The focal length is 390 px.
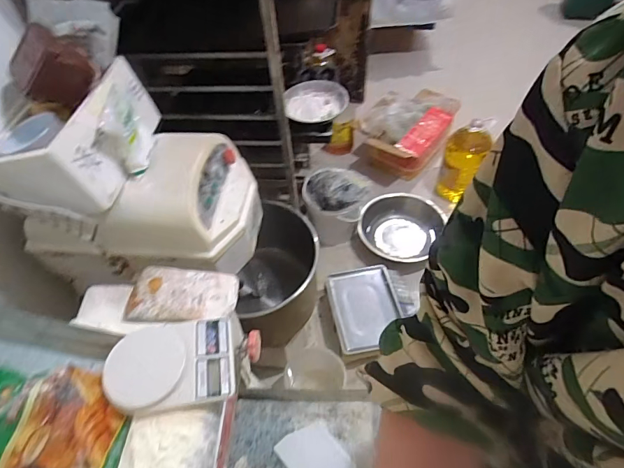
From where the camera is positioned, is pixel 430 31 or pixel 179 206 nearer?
pixel 179 206

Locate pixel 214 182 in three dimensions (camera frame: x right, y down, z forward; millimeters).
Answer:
(-239, -123, 950)

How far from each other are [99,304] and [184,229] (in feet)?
0.764

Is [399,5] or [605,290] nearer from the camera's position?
[605,290]

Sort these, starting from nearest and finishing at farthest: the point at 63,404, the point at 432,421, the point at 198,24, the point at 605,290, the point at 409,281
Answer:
1. the point at 605,290
2. the point at 432,421
3. the point at 63,404
4. the point at 198,24
5. the point at 409,281

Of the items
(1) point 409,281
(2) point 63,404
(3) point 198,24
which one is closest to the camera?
(2) point 63,404

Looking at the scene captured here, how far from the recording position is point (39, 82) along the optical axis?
2.491 feet

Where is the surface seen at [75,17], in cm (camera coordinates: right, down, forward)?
(-51.5, -47.0, 85.1)

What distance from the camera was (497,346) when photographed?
27.5 cm

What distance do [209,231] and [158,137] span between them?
0.277 metres

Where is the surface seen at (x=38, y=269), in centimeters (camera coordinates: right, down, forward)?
(-71.7, 9.5, 99.5)

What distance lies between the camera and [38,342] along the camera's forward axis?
0.715 meters

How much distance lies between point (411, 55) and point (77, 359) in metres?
2.466

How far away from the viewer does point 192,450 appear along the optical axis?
616mm

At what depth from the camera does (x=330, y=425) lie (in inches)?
38.00

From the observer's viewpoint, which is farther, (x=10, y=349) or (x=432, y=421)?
(x=10, y=349)

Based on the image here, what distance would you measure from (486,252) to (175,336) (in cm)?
61.2

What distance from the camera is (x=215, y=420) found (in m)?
0.655

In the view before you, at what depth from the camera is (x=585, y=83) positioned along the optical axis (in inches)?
7.69

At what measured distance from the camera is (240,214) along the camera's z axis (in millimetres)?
983

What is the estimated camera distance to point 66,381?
62.9 cm

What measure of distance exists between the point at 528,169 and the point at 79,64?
0.871m

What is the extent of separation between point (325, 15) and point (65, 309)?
3.994 feet
